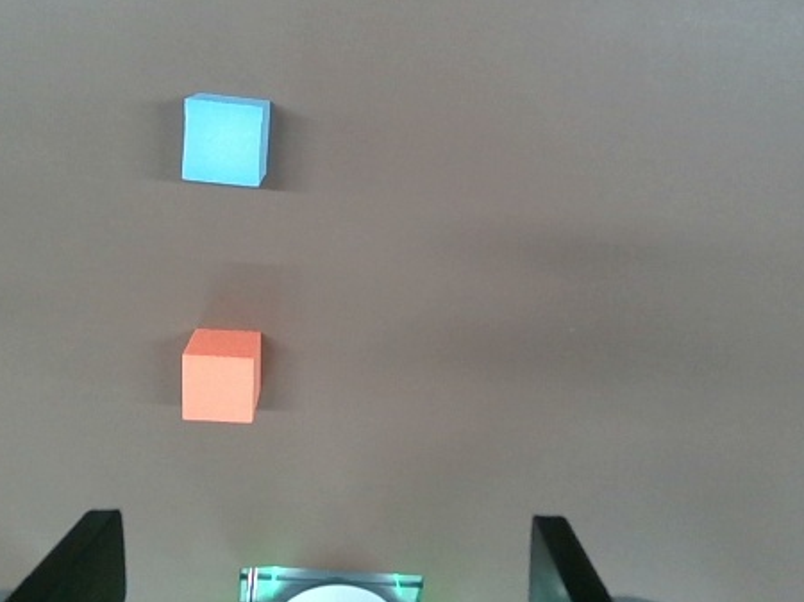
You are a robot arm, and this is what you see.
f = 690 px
> Find the offset of the blue block seen at 226,127 from the fingertip point, expressed in the gripper frame.
A) 10.1 cm right, then 13.0 cm up, then 37.5 cm forward
B) 10.1 cm left, then 13.0 cm down, then 37.5 cm forward
C) 10.1 cm left, then 13.0 cm up, then 37.5 cm forward
D) 10.1 cm right, then 13.0 cm down, then 37.5 cm forward
C
> What lateral offset do the fingertips have to make up to be aligned with the orange block seen at 222,359?
A) 11.8 cm left
B) 11.8 cm right
A
> Distance from the jaw tips to the orange block seen at 222,359 along the approach axis?
A) 86.6 cm
B) 374.4 cm
C) 180.1 cm
D) 41.7 cm
D
